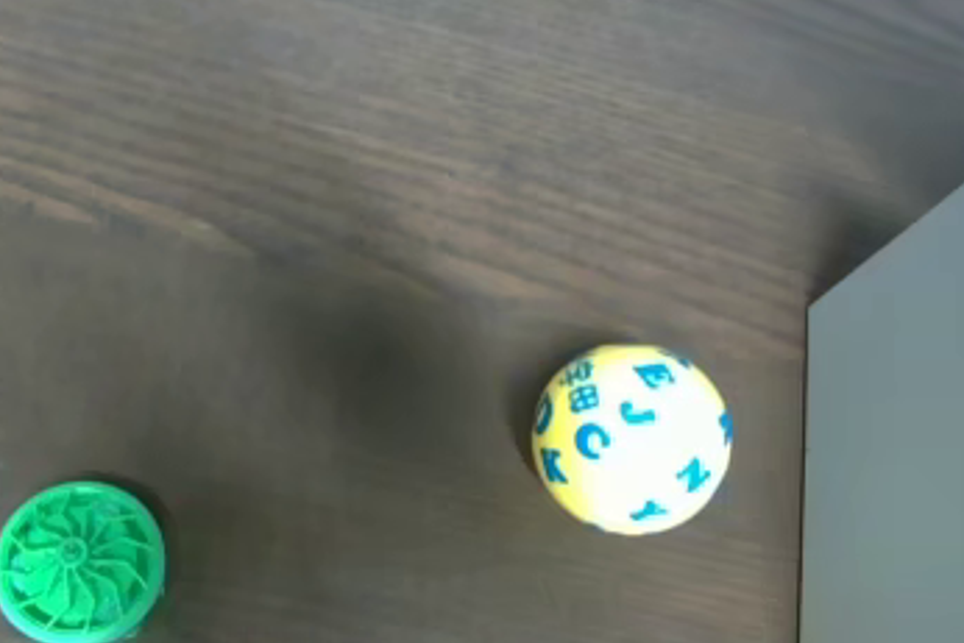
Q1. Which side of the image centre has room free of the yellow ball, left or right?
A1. left

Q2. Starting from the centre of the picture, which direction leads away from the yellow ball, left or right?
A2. left

